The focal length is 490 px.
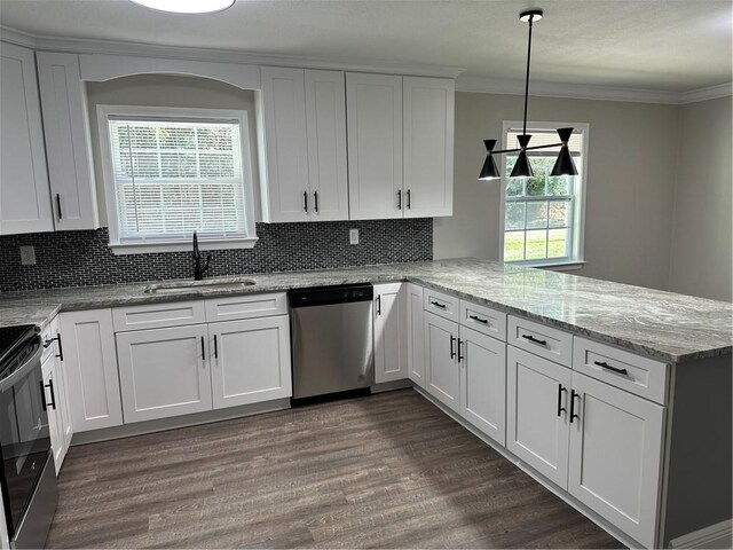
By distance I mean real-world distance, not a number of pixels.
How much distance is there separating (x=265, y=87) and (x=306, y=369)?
1963mm

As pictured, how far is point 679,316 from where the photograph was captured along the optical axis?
2.13m

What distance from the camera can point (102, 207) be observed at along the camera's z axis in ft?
11.0

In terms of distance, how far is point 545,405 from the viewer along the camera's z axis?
7.50 ft

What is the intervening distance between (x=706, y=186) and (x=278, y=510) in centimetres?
503

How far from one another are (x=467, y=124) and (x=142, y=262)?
286cm

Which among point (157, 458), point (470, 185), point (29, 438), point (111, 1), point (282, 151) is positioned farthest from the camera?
point (470, 185)

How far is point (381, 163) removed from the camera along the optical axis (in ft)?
12.3

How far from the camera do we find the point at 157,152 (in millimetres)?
3451

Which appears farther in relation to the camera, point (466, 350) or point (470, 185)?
point (470, 185)

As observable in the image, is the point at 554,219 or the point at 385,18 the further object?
the point at 554,219

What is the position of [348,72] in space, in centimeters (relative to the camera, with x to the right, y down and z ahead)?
(-13, -147, 359)

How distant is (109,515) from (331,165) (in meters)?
2.52

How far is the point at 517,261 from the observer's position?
4.72m

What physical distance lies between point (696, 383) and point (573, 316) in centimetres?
54

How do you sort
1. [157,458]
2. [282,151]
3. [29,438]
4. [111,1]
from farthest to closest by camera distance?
[282,151], [157,458], [111,1], [29,438]

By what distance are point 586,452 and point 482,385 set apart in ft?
2.52

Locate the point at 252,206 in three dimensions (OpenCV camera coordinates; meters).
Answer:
(-0.85, -0.51, 3.70)

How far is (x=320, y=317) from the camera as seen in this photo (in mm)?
3361

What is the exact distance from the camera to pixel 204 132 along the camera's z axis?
140 inches

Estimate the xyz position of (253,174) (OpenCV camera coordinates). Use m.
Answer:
(-0.84, -0.75, 3.67)

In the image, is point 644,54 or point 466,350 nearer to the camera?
point 466,350

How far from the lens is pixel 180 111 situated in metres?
3.43
